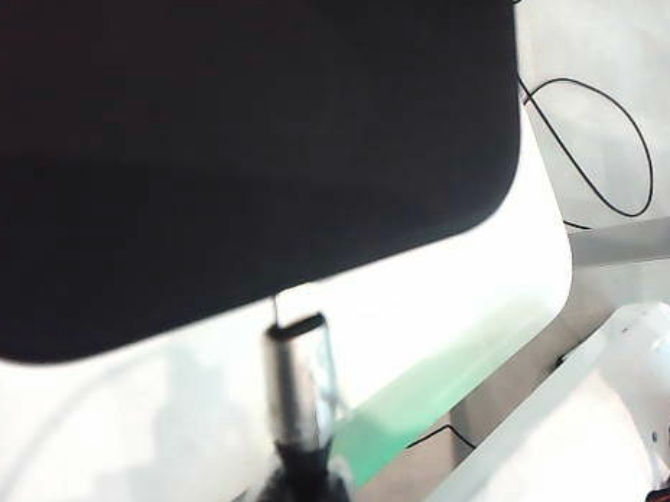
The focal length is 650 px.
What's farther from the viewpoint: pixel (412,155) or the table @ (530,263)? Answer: The table @ (530,263) lies farther out.
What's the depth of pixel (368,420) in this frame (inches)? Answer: Roughly 13.0 in from the viewpoint.
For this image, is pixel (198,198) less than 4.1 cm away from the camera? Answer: nope
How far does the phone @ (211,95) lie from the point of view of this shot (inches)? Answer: Looks like 3.0 in.
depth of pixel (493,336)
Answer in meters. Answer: Roughly 0.401 m.
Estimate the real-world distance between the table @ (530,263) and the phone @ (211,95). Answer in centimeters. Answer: Approximately 38.8 cm.
